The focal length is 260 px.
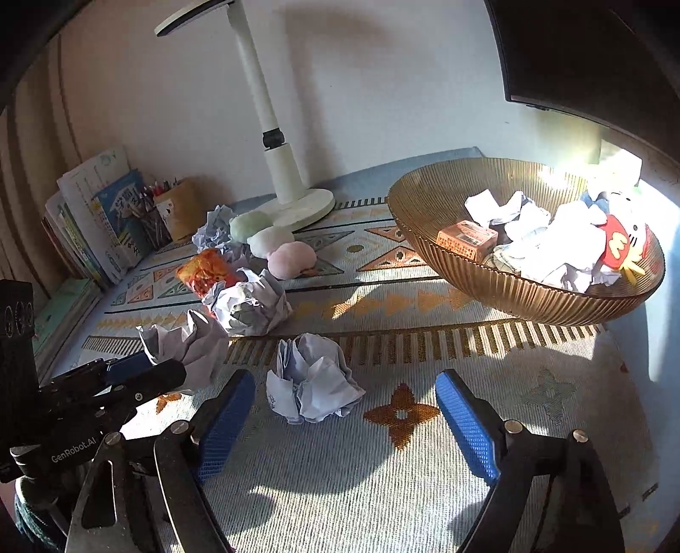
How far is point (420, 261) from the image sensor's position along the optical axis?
0.812ft

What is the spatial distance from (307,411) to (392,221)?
0.863 feet

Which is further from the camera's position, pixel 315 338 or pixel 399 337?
pixel 399 337

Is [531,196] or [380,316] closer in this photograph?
[380,316]

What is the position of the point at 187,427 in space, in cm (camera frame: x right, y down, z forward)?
(-5.2, 4.2, 6.9)

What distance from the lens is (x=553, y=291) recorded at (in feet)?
0.304

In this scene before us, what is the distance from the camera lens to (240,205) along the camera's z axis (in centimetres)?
49.3

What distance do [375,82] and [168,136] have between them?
1.447 ft

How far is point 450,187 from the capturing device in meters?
0.268

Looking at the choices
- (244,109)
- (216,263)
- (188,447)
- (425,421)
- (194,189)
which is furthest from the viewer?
(194,189)

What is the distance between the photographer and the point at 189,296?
11.73 inches

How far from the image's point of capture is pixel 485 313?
18.3cm

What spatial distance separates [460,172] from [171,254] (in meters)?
0.516

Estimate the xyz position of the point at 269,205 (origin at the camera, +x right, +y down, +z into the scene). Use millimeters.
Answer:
(-130, -171, 430)

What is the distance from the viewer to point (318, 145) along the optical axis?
0.410 m

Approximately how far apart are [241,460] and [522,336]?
0.211 metres

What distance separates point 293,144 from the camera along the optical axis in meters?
0.412

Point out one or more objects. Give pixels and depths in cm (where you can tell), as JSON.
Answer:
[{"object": "small orange box", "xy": [468, 238], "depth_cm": 20.7}, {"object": "red-and-white plush toy", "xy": [625, 238]}]
